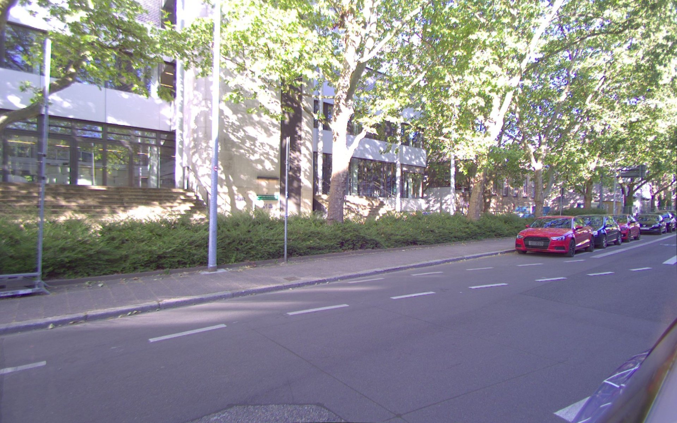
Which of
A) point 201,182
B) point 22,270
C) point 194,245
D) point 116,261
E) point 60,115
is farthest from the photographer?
point 60,115

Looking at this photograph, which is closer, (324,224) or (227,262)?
(227,262)

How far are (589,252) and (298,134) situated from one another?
46.4 feet

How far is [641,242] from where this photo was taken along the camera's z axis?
1696cm

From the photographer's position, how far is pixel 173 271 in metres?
7.61

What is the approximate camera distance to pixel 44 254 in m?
6.38

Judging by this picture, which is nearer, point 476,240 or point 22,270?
point 22,270

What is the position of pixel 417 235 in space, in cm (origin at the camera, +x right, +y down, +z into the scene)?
(316, 103, 1322)

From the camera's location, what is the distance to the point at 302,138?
19.5 metres

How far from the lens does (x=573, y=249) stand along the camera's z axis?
12.1m

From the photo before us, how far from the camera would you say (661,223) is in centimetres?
2468

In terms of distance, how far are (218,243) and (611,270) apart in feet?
33.0

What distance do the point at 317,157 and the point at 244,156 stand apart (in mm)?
5448

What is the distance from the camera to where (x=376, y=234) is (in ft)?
40.8

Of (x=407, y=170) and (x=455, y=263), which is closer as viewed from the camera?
(x=455, y=263)

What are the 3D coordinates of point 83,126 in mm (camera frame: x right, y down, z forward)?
(-15030, -4674, 21031)

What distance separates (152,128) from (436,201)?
34154mm

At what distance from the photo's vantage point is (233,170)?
55.4 ft

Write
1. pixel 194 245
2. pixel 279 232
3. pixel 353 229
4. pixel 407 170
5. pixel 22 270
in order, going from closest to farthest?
1. pixel 22 270
2. pixel 194 245
3. pixel 279 232
4. pixel 353 229
5. pixel 407 170

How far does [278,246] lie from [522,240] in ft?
29.7

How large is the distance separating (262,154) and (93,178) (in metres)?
8.46

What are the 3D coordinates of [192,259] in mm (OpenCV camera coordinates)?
(-3243, 1150, 8007)

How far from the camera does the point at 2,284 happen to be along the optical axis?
547 centimetres
